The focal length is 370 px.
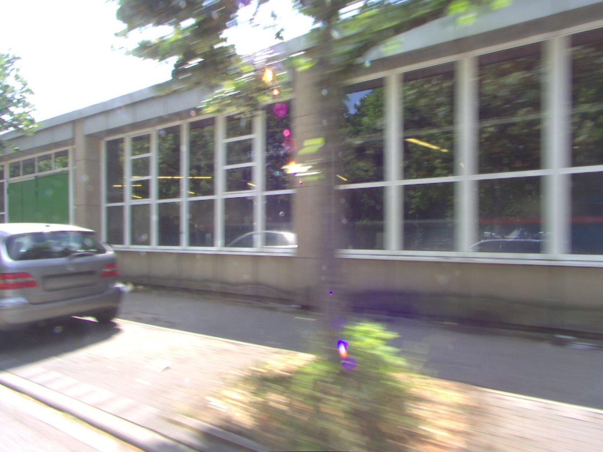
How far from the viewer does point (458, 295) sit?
5.57m

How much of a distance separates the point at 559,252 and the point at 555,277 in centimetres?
34

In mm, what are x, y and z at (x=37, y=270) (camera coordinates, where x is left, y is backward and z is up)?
(3465, -4946, -560)

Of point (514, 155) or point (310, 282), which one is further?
point (514, 155)

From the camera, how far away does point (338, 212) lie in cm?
305

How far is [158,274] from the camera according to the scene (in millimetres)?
9489

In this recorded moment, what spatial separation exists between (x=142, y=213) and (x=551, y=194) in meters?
9.39

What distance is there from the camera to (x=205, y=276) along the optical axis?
28.1ft

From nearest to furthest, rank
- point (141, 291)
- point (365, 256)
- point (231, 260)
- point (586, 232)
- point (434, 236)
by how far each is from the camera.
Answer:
1. point (586, 232)
2. point (365, 256)
3. point (434, 236)
4. point (231, 260)
5. point (141, 291)

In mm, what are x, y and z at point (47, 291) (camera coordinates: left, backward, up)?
(3391, -5029, -843)

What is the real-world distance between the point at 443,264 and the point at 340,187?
11.1 ft

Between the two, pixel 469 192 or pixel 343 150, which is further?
pixel 469 192

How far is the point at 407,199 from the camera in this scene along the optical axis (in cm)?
619

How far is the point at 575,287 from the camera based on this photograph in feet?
15.7

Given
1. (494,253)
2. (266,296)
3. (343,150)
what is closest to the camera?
(343,150)

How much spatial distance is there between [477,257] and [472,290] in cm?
50

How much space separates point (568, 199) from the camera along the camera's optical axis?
5.01m

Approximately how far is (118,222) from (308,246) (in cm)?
736

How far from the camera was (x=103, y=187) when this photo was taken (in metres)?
11.1

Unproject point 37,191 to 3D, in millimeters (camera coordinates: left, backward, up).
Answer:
(9295, -13328, 1162)

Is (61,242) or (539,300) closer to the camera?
(539,300)

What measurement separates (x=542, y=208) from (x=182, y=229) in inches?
348

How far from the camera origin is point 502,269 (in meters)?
5.26
